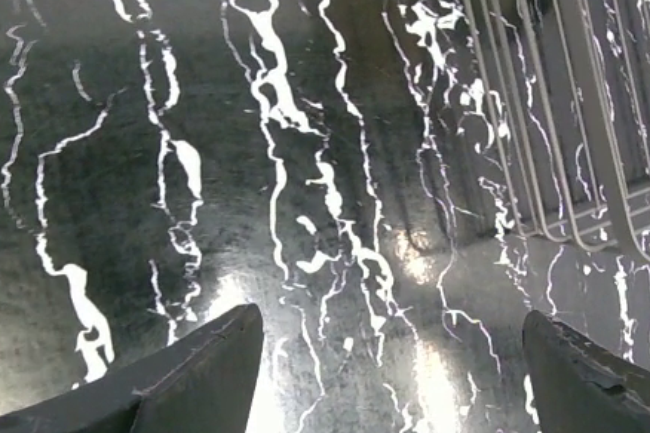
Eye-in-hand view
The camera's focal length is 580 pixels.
In order to align with the rack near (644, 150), should the arm translate left or right?
Answer:
right
how much further does the gripper need to advance to be level with the rack
In mm, please.
Answer:
265
